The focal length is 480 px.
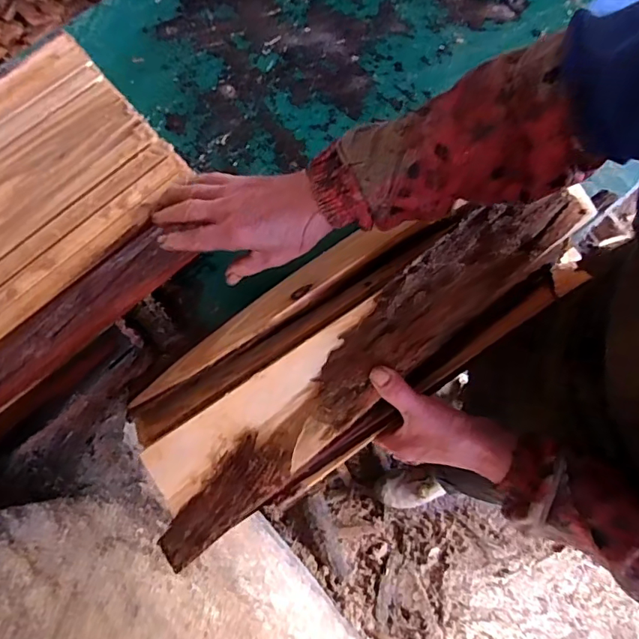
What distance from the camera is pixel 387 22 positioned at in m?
0.655

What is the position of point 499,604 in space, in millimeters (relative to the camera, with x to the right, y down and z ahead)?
(458, 727, 1234)

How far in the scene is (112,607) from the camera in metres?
0.429

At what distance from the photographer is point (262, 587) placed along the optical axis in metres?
0.832

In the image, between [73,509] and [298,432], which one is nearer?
[298,432]

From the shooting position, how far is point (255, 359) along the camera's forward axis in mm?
498

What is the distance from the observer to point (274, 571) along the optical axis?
3.168 feet

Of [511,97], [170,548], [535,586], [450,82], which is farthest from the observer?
[535,586]

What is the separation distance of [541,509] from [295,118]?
52.0 cm

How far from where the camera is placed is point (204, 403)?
19.17 inches

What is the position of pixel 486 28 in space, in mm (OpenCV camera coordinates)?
(224, -391, 651)

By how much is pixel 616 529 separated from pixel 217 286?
1.478 feet

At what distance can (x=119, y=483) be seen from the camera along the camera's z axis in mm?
632

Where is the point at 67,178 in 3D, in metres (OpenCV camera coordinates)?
(-0.258, -0.145, 0.497)

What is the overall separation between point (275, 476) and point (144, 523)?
0.939 ft

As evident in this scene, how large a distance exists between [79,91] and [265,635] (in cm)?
73.4

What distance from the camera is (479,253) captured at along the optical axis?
462mm

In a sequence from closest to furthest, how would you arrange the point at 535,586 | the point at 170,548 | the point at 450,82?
the point at 170,548 → the point at 450,82 → the point at 535,586

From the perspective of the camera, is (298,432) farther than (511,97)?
Yes

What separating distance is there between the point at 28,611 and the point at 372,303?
0.366 meters

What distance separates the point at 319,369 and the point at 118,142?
0.320 m

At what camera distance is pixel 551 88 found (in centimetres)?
34.3

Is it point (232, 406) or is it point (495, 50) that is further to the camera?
point (495, 50)
